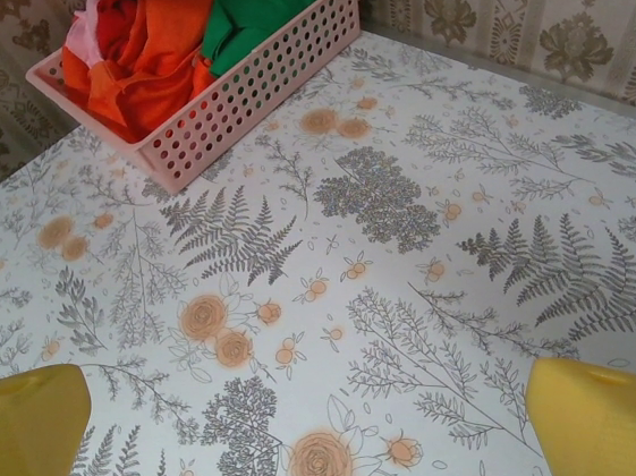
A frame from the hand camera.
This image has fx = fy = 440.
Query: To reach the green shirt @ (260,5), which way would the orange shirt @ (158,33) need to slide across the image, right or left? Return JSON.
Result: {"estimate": "right"}
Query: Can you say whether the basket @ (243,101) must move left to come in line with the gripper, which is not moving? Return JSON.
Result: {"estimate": false}
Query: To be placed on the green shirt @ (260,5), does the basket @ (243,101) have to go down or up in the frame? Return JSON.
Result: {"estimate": "up"}
